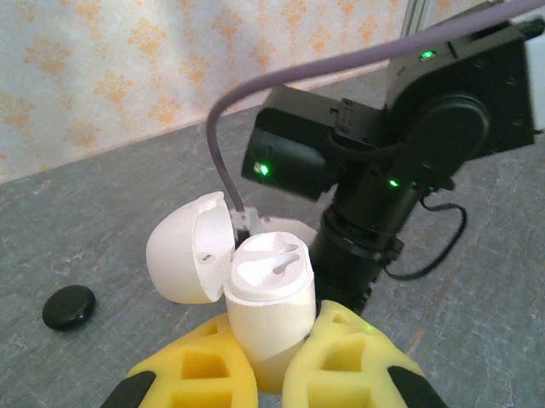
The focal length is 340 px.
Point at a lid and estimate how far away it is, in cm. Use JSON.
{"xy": [186, 248], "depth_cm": 6.8}
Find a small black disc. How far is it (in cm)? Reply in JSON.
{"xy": [69, 306], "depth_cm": 33.8}
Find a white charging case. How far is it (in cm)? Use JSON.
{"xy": [266, 293], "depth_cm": 6.8}
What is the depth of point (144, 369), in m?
0.06
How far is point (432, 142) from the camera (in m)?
0.17
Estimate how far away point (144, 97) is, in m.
0.57
